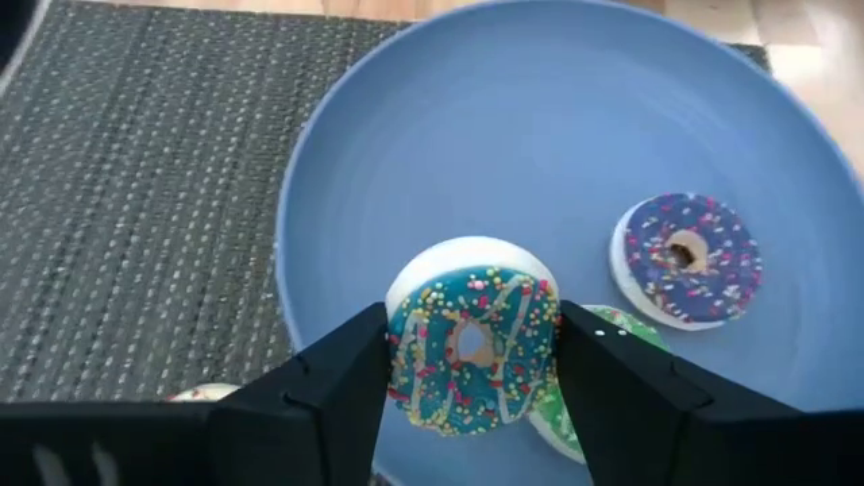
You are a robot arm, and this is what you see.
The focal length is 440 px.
Horizontally in the photo, is the path from the small blue sprinkled donut seen at column 685, row 261 to the green donut seen at column 547, row 417 to the right or to the left?

left

If you start at the small blue sprinkled donut seen at column 685, row 261 and move toward the green donut seen at column 547, row 417 in the picture, do you go down or up?

down

For grasp planning: is the width of the small blue sprinkled donut seen at column 685, row 261 more than 2.6 centimetres? (Y/N)

Y

